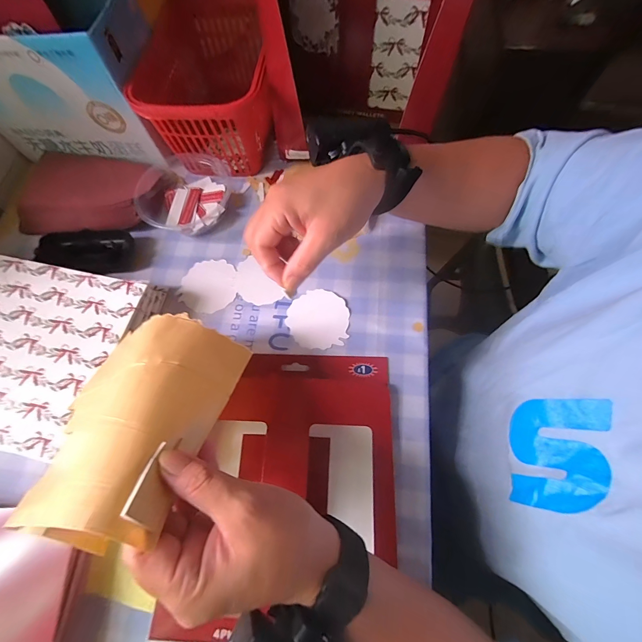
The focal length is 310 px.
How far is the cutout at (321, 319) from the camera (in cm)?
35.4
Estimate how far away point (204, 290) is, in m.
0.374
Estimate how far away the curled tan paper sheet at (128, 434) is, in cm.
21.7
